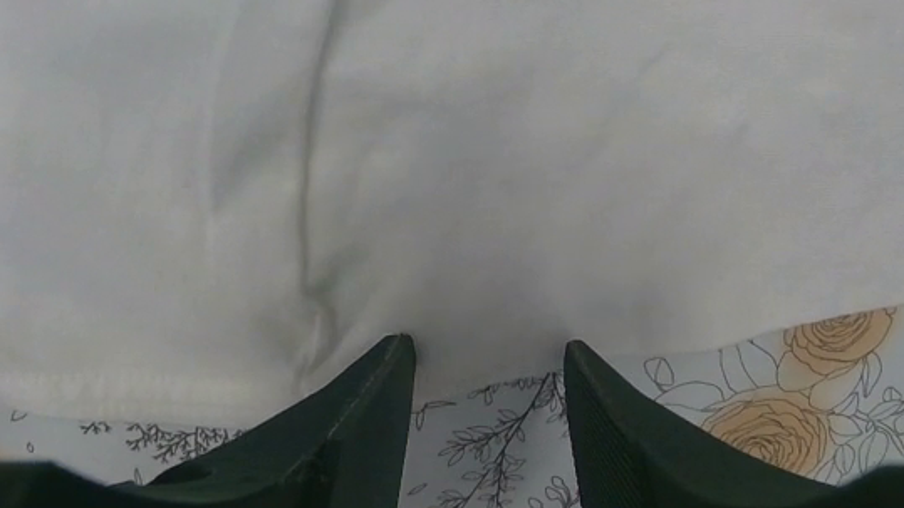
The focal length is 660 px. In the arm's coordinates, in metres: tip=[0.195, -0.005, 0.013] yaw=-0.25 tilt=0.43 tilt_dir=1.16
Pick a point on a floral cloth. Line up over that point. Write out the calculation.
Floral cloth: at (836, 398)
Going straight down, the gripper lands at: (482, 341)
Gap right in the picture: about 0.091 m
Gap up in the picture: about -0.020 m
Picture right, in the arm's axes = (cos(yaw), sin(yaw)) = (cos(-0.25), sin(-0.25)) = (0.969, -0.247)
Picture up, in the arm's axes = (-sin(yaw), cos(yaw)) = (0.247, 0.969)
Move = gap right * picture right + gap up * picture up = 0.091 * (0.969, -0.247) + (-0.020) * (0.247, 0.969) = (0.083, -0.042) m
Goal = tip + move = (0.195, -0.005) + (0.083, -0.042) = (0.278, -0.047) m
Distance to move = sqrt(0.083^2 + (-0.042)^2) = 0.093 m
Already lined up (within 0.02 m)? 0.093 >= 0.02, so no
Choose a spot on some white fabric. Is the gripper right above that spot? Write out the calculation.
White fabric: at (311, 109)
Going straight down, the gripper lands at: (482, 341)
Gap right in the picture: about -0.033 m
Gap up in the picture: about 0.053 m
Picture right, in the arm's axes = (cos(yaw), sin(yaw)) = (cos(-0.25), sin(-0.25)) = (0.969, -0.247)
Picture up, in the arm's axes = (-sin(yaw), cos(yaw)) = (0.247, 0.969)
Move = gap right * picture right + gap up * picture up = -0.033 * (0.969, -0.247) + 0.053 * (0.247, 0.969) = (-0.019, 0.060) m
Goal = tip + move = (0.195, -0.005) + (-0.019, 0.060) = (0.176, 0.055) m
Distance to move = sqrt((-0.019)^2 + 0.060^2) = 0.063 m
Lined up (within 0.02 m)? 0.063 >= 0.02, so no
